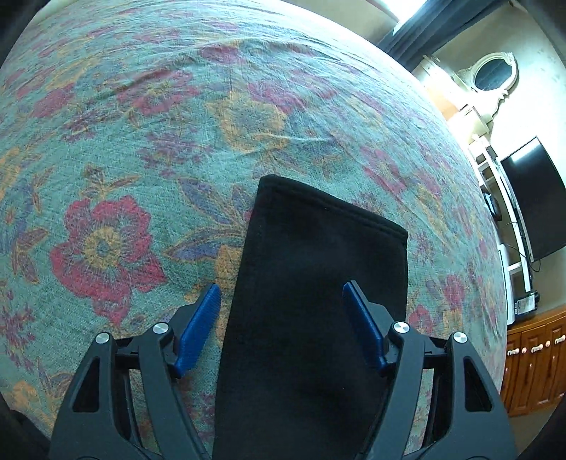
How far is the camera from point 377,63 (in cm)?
50.4

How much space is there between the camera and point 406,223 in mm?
195

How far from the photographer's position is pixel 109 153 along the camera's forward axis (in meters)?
0.101

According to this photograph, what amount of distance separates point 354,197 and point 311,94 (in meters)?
0.139

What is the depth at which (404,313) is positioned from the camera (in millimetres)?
146

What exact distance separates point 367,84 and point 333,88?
14.8 cm

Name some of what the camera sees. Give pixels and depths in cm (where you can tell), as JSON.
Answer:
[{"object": "floral bedspread", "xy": [148, 149], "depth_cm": 11.5}, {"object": "black television", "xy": [533, 197]}, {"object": "ornate oval mirror", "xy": [491, 74]}, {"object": "pants", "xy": [311, 301], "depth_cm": 11.9}]

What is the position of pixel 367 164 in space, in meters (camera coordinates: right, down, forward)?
(0.086, -0.065, 0.204)

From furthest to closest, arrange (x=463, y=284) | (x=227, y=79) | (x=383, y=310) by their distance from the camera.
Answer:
1. (x=463, y=284)
2. (x=227, y=79)
3. (x=383, y=310)

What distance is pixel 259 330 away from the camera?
103mm

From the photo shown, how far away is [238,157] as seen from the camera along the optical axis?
0.466ft

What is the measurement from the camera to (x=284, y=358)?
0.101 m

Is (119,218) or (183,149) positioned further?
(183,149)

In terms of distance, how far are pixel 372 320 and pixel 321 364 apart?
0.161ft

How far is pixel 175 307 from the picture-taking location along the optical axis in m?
0.092

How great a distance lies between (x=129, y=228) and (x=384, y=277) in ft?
0.561

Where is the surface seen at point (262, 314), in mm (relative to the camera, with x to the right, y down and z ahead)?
(-11, 45, 107)

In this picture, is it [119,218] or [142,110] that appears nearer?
[119,218]
